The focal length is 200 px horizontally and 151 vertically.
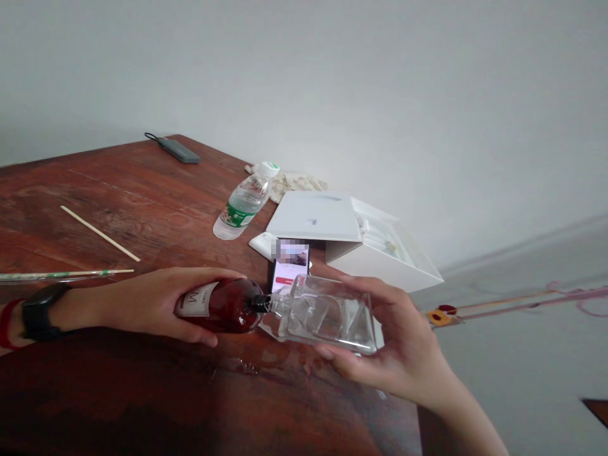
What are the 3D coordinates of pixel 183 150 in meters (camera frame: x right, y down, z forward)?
(-0.379, -0.331, 0.557)

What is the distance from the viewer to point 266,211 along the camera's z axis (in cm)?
58.5

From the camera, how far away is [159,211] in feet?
1.171

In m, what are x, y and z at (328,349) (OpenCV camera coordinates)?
(0.017, 0.128, 0.167)

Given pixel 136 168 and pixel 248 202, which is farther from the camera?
pixel 136 168

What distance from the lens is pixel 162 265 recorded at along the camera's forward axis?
280 millimetres

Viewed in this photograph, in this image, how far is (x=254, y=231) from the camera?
0.469m

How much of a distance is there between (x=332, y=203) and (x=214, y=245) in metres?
0.377

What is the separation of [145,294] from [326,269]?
0.407 metres

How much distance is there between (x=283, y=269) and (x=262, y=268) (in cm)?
4.4

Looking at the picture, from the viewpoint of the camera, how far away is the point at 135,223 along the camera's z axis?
305 millimetres

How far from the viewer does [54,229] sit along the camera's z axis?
215 millimetres

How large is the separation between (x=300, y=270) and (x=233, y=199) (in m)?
0.224

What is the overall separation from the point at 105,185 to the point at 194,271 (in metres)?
0.371

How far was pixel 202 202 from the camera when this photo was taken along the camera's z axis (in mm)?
459

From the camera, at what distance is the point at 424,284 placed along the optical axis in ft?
1.756

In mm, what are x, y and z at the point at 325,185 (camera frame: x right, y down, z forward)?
(83, -247, 909)

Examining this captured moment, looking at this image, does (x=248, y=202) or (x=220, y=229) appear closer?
(x=248, y=202)

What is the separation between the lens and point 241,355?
260 millimetres

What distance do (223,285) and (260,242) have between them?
228mm
